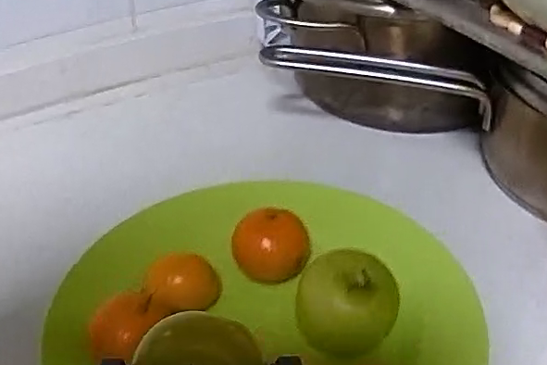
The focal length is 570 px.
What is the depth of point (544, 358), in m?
0.252
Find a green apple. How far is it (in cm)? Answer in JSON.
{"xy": [347, 303], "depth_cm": 24.3}
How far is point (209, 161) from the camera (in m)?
0.418
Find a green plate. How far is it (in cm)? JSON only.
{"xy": [434, 349], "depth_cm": 25.1}
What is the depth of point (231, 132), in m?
0.447
